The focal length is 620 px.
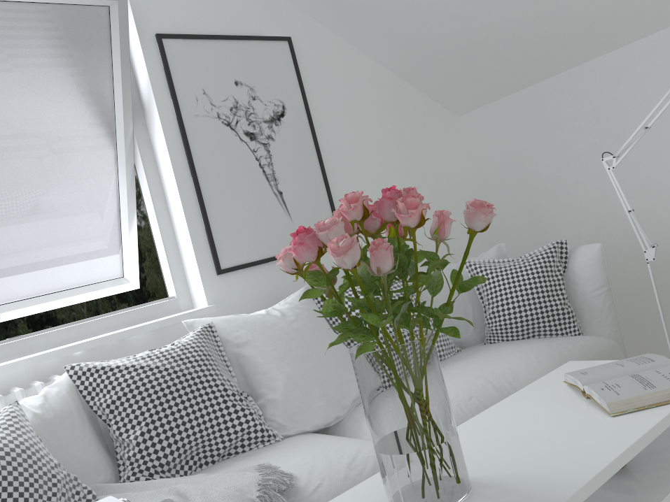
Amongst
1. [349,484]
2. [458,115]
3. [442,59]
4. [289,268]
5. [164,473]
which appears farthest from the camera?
[458,115]

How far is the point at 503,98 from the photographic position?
3.57 m

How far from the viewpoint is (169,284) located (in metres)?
2.73

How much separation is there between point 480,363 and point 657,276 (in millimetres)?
1347

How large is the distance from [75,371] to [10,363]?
30 cm

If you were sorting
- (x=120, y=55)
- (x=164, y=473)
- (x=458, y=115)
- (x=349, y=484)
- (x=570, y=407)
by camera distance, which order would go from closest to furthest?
(x=570, y=407) → (x=349, y=484) → (x=164, y=473) → (x=120, y=55) → (x=458, y=115)

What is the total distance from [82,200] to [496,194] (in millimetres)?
2316

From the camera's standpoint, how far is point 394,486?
113 cm

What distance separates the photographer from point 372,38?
3.29m

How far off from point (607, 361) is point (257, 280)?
1.53m

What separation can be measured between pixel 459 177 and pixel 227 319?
1992 millimetres

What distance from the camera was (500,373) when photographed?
7.29ft

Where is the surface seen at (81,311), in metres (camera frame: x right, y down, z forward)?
(-2.66, 0.64, 6.50)

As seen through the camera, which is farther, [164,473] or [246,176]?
[246,176]

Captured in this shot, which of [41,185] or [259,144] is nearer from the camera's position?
[41,185]

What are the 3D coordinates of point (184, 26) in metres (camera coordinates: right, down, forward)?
(-0.67, -1.00, 2.77)

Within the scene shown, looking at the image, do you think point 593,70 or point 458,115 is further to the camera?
point 458,115

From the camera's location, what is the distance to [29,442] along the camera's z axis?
1.58m

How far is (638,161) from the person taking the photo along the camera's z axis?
3.07 m

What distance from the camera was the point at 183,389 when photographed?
196 centimetres

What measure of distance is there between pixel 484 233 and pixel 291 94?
1518mm

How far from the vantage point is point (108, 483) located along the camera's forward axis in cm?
182

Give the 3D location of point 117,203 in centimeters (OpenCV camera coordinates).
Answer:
(-98, -22, 280)
